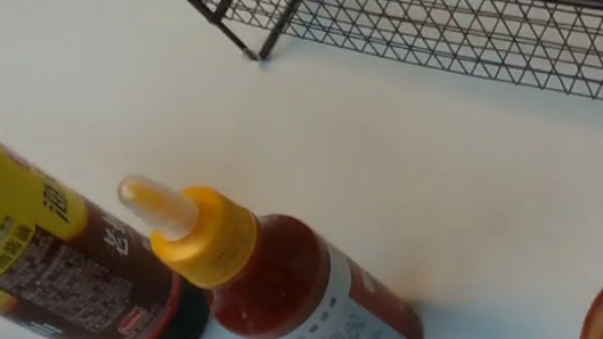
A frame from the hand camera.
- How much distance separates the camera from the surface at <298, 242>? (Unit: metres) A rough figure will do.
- approximately 0.39 metres
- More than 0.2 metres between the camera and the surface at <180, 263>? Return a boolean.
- true
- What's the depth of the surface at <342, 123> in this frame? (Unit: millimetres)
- approximately 546 millimetres
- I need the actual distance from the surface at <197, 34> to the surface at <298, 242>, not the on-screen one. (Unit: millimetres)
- approximately 264 millimetres
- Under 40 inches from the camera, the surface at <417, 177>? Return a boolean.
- true
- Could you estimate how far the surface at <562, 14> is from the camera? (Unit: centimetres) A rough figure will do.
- approximately 51 centimetres
